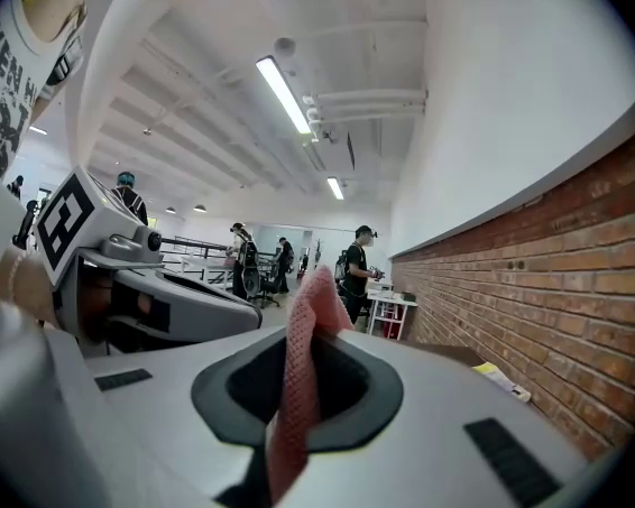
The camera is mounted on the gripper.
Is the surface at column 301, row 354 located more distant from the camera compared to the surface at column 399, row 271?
No.
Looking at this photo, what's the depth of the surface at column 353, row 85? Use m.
1.54 m.
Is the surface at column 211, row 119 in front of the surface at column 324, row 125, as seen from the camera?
No.
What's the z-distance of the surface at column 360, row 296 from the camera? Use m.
2.24 m.
